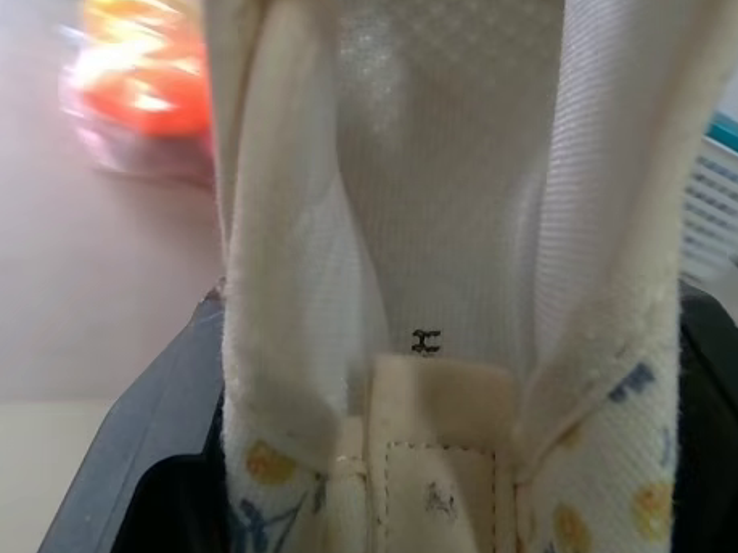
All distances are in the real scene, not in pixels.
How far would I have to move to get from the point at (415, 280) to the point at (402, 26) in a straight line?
1.5 inches.

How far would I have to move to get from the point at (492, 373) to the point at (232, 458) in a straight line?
1.4 inches.

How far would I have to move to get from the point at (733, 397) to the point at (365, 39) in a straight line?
2.7 inches.

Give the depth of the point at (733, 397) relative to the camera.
2.6 inches.

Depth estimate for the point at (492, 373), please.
3.2 inches.

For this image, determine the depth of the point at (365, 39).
3.7 inches.

